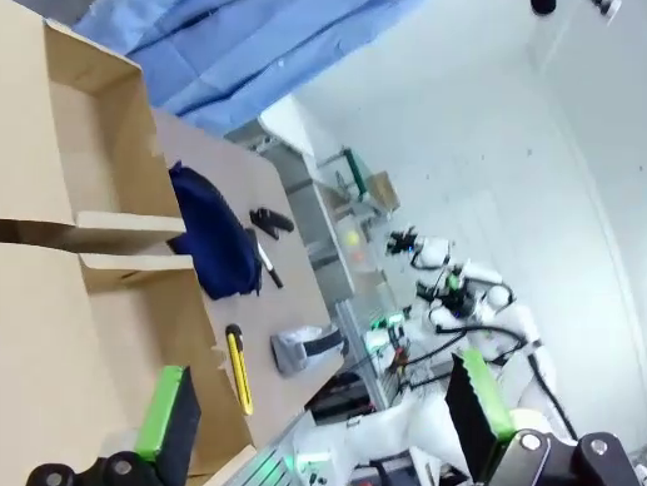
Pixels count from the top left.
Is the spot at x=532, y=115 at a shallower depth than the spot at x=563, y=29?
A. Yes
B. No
B
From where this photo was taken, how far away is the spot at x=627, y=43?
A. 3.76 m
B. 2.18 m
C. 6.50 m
B
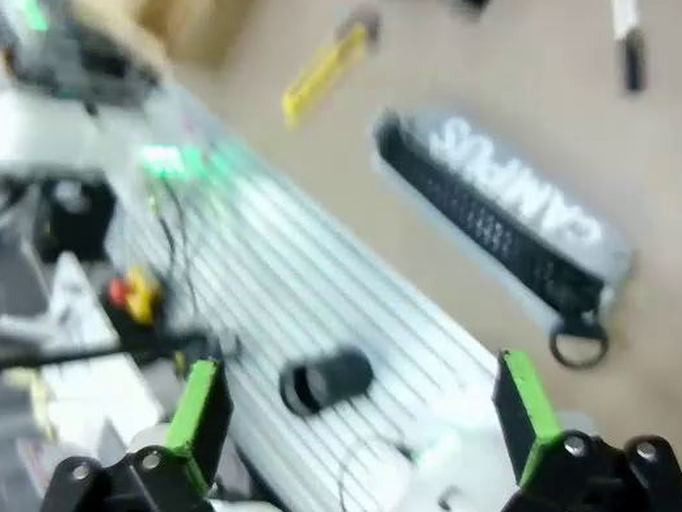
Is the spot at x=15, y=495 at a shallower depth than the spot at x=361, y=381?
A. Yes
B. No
B
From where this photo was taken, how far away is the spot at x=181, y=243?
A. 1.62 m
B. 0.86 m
B
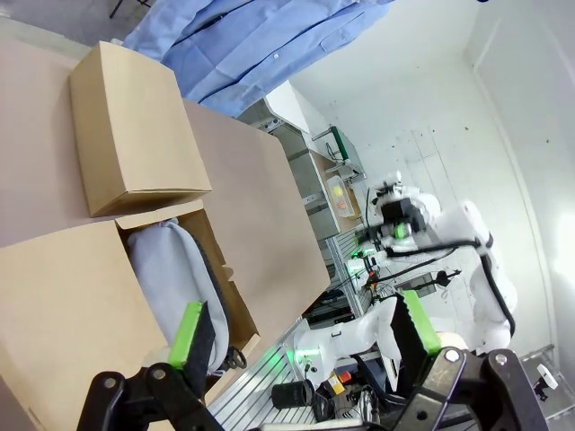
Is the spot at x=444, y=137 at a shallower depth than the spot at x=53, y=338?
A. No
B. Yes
A
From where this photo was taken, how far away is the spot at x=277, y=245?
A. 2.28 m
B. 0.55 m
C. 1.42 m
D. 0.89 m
D
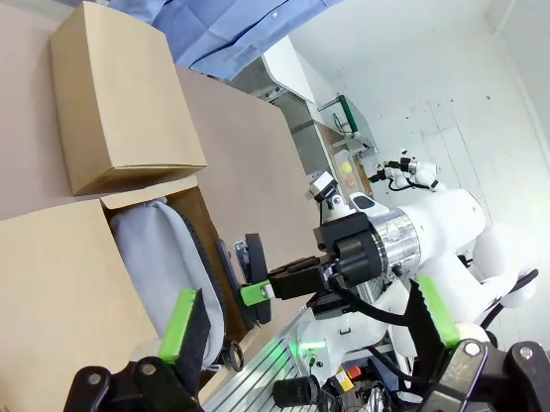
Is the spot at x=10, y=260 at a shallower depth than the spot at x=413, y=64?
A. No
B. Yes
B
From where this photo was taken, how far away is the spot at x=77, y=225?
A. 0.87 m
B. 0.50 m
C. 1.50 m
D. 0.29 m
D
